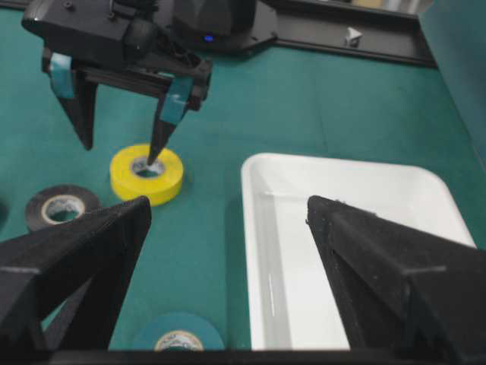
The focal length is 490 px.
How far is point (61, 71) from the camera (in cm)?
37.2
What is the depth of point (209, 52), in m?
0.713
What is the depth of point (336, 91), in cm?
69.6
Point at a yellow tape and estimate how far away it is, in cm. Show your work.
Location: (144, 184)
Edges: (109, 166), (181, 181)
Size in the image = sqrt((181 - 109)**2 + (181 - 166)**2) = 74 px
Physical size ~ 7.0 cm
Depth = focal length * physical size / size in the image = 490 * 7.0 / 74 = 46.4 cm
